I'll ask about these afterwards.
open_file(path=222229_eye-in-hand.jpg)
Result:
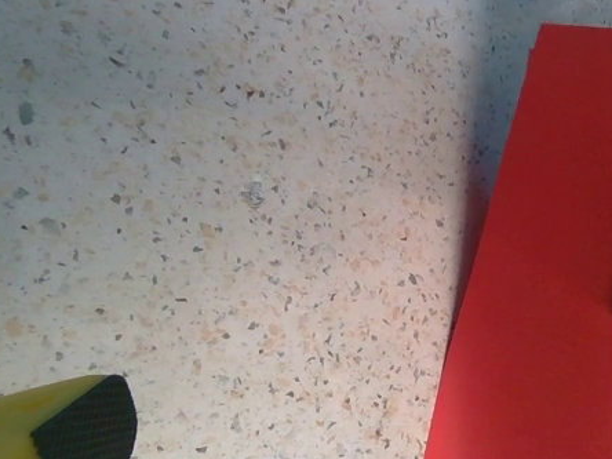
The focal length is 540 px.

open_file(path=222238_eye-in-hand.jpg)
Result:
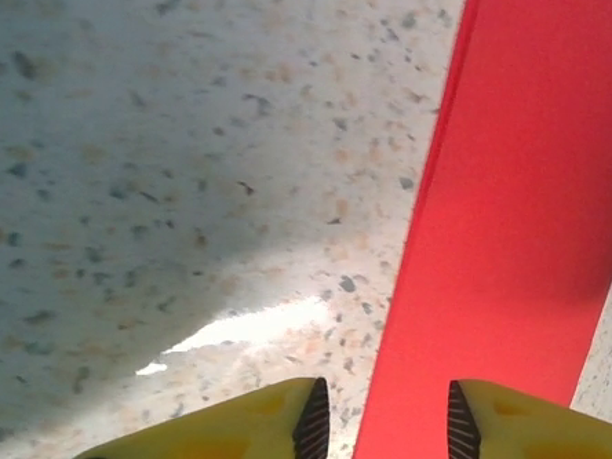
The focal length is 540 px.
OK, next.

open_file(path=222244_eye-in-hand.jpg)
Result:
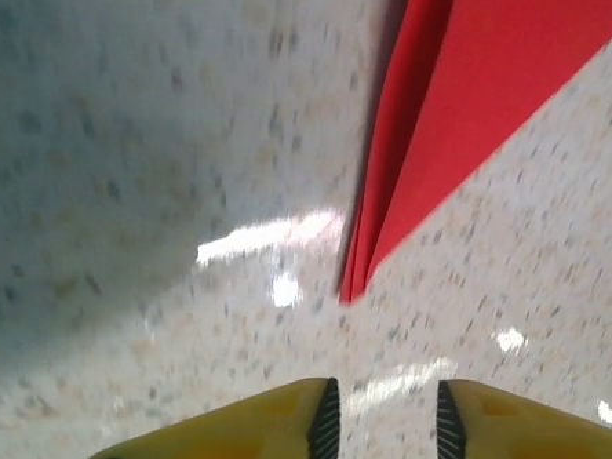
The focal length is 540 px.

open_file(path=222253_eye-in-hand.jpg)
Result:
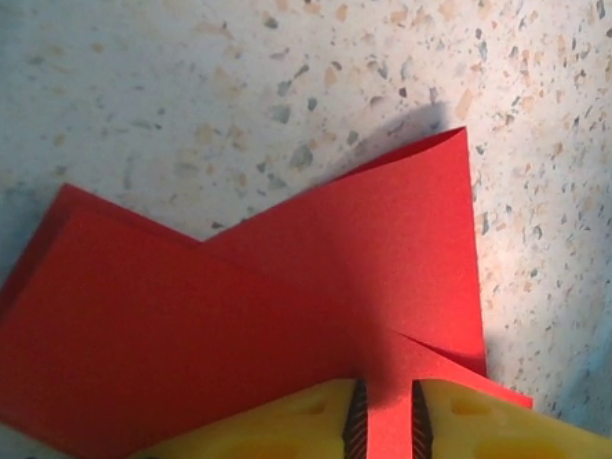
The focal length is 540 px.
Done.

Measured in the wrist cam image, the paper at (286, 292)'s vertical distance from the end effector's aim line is 0.027 metres up.
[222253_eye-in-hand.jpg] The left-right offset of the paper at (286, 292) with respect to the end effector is 0.015 metres left.
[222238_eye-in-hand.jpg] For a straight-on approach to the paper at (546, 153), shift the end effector 0.044 metres right and 0.018 metres up.
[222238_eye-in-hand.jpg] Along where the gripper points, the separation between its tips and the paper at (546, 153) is 0.073 metres.
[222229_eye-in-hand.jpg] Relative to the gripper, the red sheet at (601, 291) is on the right.
